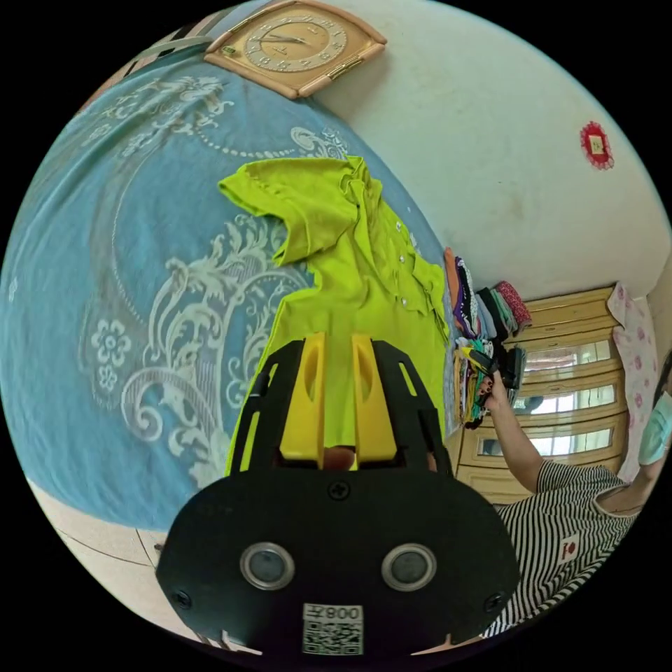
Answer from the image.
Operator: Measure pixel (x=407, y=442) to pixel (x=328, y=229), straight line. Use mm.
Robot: 322
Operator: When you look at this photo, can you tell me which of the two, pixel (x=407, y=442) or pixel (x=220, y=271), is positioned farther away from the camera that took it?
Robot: pixel (x=220, y=271)
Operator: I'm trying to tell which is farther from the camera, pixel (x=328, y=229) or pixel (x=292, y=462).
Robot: pixel (x=328, y=229)
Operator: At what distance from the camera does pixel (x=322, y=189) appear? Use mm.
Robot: 349
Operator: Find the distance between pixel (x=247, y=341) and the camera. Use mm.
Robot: 225
